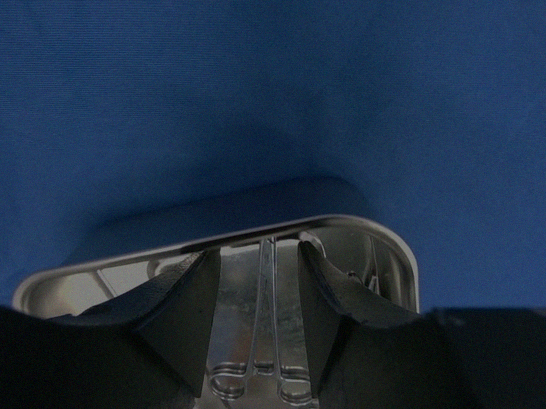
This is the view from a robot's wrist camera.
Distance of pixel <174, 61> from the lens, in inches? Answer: 4.9in, roughly.
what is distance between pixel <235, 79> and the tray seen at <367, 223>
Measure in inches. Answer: Close to 2.9in.
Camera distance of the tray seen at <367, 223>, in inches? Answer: It's about 4.3in away.
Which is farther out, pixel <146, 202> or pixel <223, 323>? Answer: Pixel <223, 323> is farther.
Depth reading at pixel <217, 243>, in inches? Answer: The depth is 4.6in.
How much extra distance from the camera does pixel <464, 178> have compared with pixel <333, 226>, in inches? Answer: Something like 1.2in.
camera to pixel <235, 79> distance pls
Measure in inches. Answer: It's 5.0in away.
